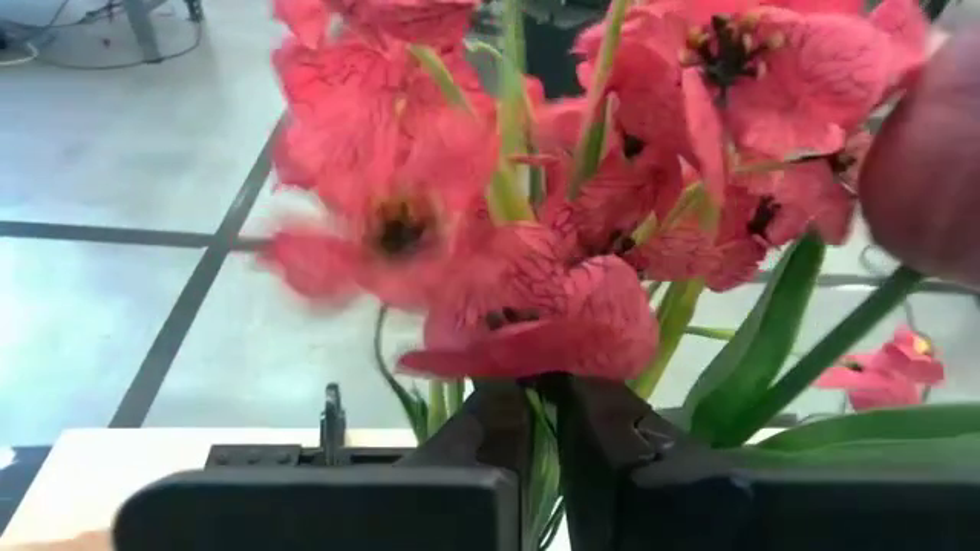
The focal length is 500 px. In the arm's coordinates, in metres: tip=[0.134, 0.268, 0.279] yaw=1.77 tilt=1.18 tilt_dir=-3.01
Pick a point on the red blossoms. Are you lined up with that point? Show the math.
Red blossoms: pixel (521, 306)
Going straight down, the gripper lands at: (540, 367)
Gap right in the image ≈ -0.007 m
Gap up in the image ≈ -0.002 m
Image right, in the arm's axes = (cos(yaw), sin(yaw)) = (cos(1.77), sin(1.77)) = (-0.198, 0.980)
Image up, in the arm's axes = (-sin(yaw), cos(yaw)) = (-0.980, -0.198)
Move = gap right × image right + gap up × image up = -0.007 × (-0.198, 0.980) + (-0.002) × (-0.980, -0.198) = (0.003, -0.006) m
New position = tip + move = (0.134, 0.268) + (0.003, -0.006) = (0.137, 0.262) m
Length of the move = √(0.003² + (-0.006)²) = 0.007 m
Lined up (within 0.02 m)? 0.007 < 0.02, so yes
